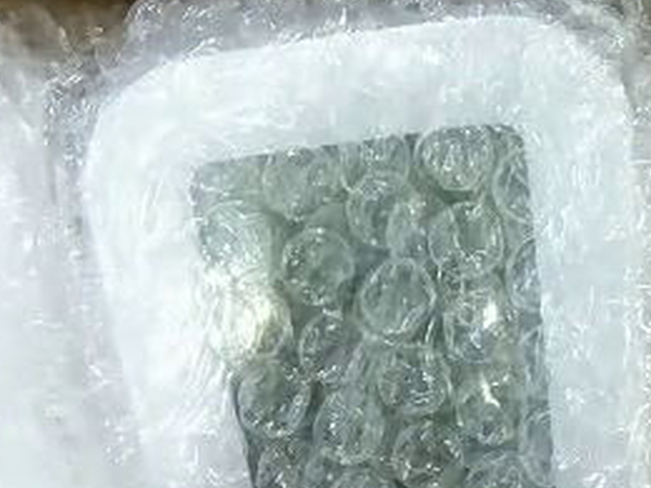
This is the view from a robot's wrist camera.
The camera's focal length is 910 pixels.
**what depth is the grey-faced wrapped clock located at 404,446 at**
~11 cm

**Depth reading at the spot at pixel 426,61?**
~10 cm

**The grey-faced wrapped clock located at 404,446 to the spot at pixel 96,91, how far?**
~6 cm

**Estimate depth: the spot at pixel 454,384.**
~10 cm

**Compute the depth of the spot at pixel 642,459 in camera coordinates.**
~10 cm

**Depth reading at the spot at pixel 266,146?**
~10 cm

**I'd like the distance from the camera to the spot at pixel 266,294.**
~10 cm

